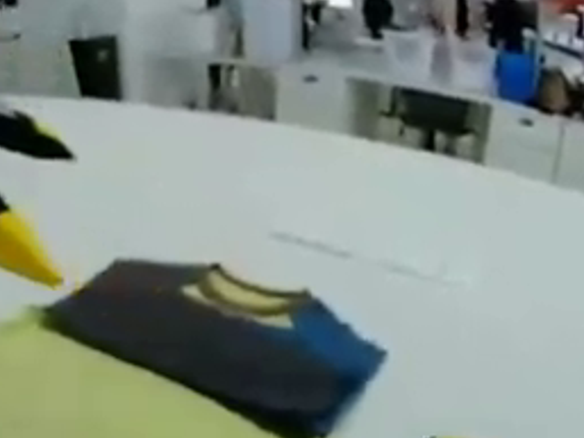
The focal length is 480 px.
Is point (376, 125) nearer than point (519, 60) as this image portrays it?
No

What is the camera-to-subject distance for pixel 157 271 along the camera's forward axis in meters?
0.572

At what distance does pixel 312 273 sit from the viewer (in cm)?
61.3

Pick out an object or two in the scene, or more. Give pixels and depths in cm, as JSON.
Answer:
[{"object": "folded shirt", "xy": [212, 339], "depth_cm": 46.8}, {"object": "counter", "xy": [512, 305], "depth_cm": 59.0}]

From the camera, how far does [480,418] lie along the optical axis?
15.95 inches

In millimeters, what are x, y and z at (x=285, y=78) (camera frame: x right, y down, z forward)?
(-10, -759, 2561)

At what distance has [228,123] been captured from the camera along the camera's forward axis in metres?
1.279

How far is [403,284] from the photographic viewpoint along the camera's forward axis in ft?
1.994

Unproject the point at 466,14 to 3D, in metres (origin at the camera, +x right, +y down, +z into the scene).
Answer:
(1.521, -1.597, 3.499)

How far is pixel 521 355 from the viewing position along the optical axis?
0.496 metres

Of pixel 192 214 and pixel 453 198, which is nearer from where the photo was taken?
pixel 192 214

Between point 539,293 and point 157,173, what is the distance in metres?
0.699

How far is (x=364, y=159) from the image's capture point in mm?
1080

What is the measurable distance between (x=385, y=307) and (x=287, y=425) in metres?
0.221

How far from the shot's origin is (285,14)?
8.247ft

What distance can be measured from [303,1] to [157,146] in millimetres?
2050

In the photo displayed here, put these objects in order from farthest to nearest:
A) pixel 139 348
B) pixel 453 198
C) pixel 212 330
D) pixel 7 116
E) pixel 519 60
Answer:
pixel 519 60 > pixel 453 198 > pixel 212 330 > pixel 139 348 > pixel 7 116

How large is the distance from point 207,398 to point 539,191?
936 millimetres
